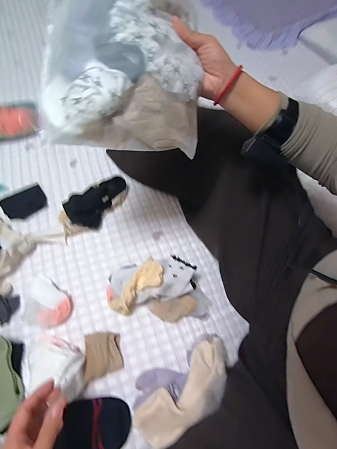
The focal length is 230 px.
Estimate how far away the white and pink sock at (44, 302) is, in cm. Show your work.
Edge pixels: (44, 276), (44, 329)
Real size ≈ 10.9 cm
Size in pixels = 329 - 276 = 53 px
Distance = focal length · real size / size in pixels = 230 · 10.9 / 53 = 47.3 cm
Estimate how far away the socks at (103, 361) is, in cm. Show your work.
Edge pixels: (97, 332), (97, 380)
Real size ≈ 9.2 cm
Size in pixels = 380 - 332 = 48 px
Distance = focal length · real size / size in pixels = 230 · 9.2 / 48 = 44.1 cm
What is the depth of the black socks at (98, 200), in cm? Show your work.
Edge pixels: (60, 220), (128, 188)
Real size ≈ 18.5 cm
Size in pixels = √((128 - 60)² + (220 - 188)²) = 75 px
Distance = focal length · real size / size in pixels = 230 · 18.5 / 75 = 56.7 cm
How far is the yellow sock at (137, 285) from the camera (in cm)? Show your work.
Edge pixels: (113, 310), (161, 264)
Real size ≈ 13.7 cm
Size in pixels = √((161 - 113)² + (310 - 264)²) = 66 px
Distance = focal length · real size / size in pixels = 230 · 13.7 / 66 = 47.7 cm
